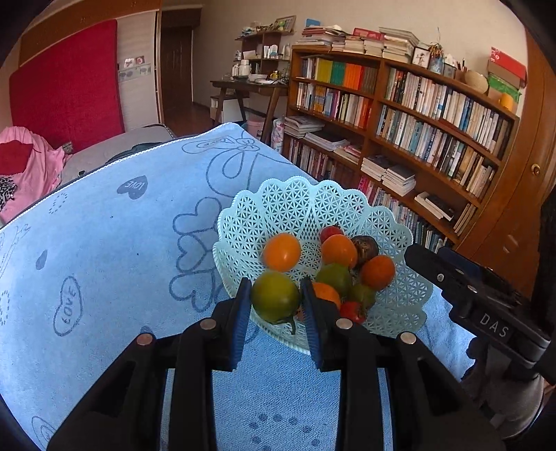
Do you know how wide the green fruit is?
[1] 28 millimetres [2] 58 millimetres
1

Give the depth of the pale lattice basket relative to the camera.
[1] 387 millimetres [2] 268 millimetres
2

Please determine how far apart the green fruit seen at (274, 295) and the blue cloth seen at (121, 243) are.
[1] 346 millimetres [2] 509 millimetres [3] 235 millimetres
3

